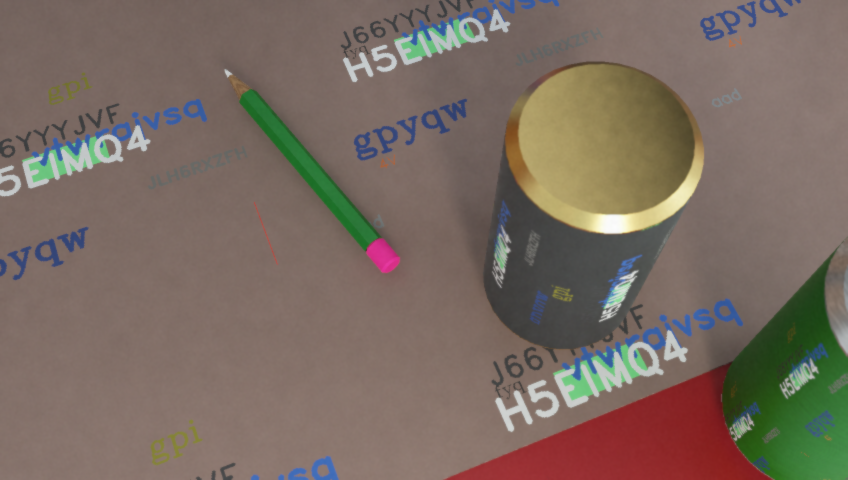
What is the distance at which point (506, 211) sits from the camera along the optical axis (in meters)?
0.346

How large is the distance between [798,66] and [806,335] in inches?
8.31

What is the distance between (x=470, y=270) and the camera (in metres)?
0.436

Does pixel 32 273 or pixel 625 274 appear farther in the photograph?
pixel 32 273

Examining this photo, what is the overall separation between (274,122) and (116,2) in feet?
0.378

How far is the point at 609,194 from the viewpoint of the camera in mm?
315

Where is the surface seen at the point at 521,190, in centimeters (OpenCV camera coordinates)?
(3.2, -1.6, 32.1)

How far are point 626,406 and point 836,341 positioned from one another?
4.95 inches

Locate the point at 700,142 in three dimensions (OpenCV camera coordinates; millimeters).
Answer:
(92, -32, 327)

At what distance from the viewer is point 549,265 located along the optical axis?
0.346 meters

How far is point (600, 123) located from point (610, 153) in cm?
1.2

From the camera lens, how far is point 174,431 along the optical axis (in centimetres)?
40.4

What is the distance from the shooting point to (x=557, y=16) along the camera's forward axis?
496mm

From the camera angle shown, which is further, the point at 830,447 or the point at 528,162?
the point at 830,447

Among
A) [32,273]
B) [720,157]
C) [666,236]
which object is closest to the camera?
[666,236]

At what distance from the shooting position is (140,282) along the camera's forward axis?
1.418 feet

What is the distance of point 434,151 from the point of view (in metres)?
0.462

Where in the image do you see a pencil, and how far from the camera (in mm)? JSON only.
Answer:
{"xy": [315, 176], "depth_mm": 445}
